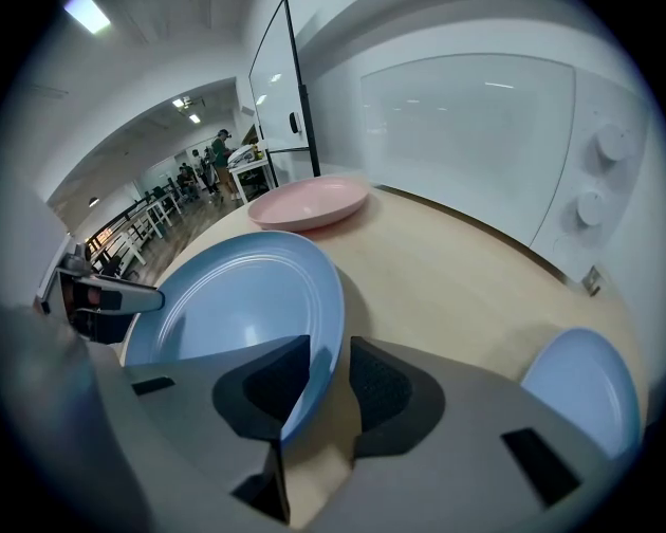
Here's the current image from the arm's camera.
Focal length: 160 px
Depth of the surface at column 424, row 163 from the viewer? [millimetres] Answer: about 225 millimetres
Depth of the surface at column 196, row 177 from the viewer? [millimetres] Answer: about 3480 millimetres
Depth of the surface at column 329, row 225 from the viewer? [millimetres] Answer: about 266 millimetres
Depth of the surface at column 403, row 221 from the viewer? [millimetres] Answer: about 246 millimetres
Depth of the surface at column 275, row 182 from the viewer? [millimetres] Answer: about 1757 millimetres
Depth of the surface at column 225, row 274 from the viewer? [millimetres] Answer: about 183 millimetres
